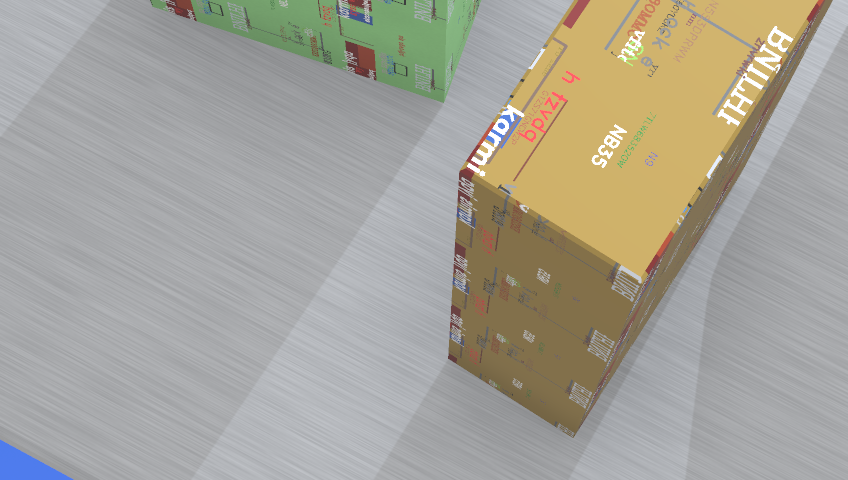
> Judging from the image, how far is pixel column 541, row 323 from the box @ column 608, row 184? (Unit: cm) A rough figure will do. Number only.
8
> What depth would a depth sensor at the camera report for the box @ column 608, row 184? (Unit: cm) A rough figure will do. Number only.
37
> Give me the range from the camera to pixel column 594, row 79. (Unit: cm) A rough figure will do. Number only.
37
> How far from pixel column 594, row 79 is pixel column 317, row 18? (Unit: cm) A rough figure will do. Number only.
16
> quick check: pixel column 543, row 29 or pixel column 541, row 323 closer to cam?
pixel column 541, row 323
